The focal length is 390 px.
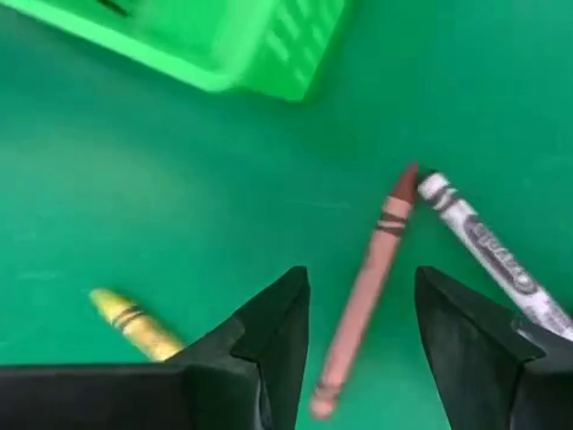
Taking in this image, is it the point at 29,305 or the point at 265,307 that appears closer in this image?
the point at 265,307

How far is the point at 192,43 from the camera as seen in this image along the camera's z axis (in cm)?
16.7

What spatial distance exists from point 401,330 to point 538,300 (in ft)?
0.14

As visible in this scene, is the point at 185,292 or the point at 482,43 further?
the point at 185,292

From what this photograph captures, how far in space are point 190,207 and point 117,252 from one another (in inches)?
1.77

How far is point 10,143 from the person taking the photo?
221mm

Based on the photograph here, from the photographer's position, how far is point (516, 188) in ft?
0.39

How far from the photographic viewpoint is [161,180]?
0.18 m

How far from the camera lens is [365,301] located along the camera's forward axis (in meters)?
0.13

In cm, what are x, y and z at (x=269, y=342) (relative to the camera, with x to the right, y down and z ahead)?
(-0.3, 2.1, 6.5)

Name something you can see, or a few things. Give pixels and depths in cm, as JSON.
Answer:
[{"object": "brownish-red crayon", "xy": [351, 329], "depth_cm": 12.8}, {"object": "grey-white crayon", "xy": [484, 244], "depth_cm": 11.2}]

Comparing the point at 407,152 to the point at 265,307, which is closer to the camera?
the point at 265,307

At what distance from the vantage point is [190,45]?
6.58 inches

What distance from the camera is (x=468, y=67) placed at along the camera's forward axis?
0.416 feet

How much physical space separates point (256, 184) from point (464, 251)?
83mm

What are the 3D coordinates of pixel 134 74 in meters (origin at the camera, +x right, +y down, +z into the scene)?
(-0.070, -0.065, 0.186)

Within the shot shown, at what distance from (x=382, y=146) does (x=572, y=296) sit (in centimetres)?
7.8

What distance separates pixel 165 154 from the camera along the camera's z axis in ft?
0.58
